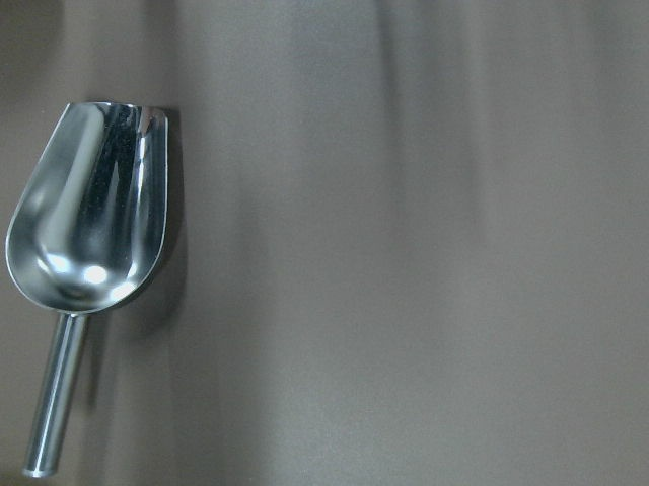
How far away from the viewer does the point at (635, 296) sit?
By my estimate, the point at (635, 296) is 294mm from the camera.

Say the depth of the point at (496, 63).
Measured from the camera, the point at (496, 63) is 312mm away.

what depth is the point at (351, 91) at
The point at (351, 91) has a depth from the camera of 317mm.

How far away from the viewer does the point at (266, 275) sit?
Along the camera's viewing axis, the point at (266, 275) is 310mm out.

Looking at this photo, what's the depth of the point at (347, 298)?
The point at (347, 298) appears at a camera distance of 305mm.

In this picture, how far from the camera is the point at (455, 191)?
The distance between the lens and the point at (455, 191) is 307mm.

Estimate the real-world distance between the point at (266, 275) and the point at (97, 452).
As the crow flies, the point at (266, 275) to the point at (97, 452) is 157mm.

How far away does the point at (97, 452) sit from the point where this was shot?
The depth of the point at (97, 452) is 303mm.

